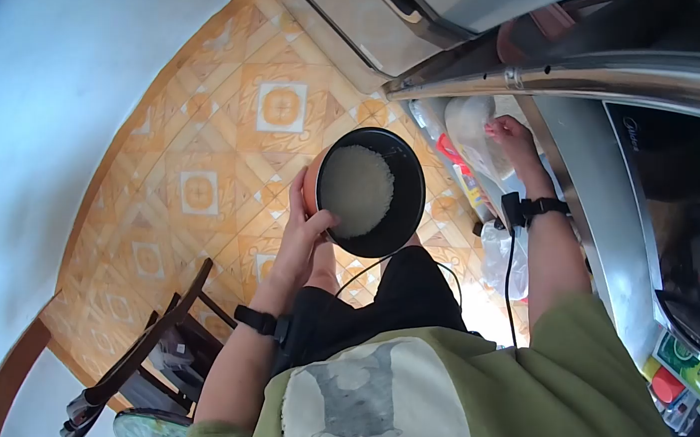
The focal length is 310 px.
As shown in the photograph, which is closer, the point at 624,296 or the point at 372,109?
the point at 624,296

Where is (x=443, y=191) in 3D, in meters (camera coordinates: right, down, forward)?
(0.395, -0.117, 1.265)

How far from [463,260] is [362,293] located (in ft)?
1.604

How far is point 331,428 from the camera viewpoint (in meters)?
0.198

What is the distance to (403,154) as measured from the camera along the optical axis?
0.494 m

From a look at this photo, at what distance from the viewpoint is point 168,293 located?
4.437ft

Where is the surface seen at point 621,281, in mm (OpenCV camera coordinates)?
(409, 96, 325)

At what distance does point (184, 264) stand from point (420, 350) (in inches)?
53.30

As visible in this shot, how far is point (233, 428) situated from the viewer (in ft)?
0.880

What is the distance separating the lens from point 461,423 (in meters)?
0.177

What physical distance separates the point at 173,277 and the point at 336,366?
1367 millimetres

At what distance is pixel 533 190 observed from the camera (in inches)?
17.11

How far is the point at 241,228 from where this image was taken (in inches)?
49.32

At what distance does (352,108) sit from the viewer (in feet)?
3.651

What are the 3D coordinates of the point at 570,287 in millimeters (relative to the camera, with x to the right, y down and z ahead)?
(280, 89, 313)

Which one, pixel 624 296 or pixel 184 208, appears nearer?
pixel 624 296

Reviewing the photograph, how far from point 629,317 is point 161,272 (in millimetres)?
1770

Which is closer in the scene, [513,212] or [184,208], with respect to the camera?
[513,212]

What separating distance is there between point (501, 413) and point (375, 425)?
0.098m

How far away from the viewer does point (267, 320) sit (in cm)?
36.7

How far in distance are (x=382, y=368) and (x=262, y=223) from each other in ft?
3.477
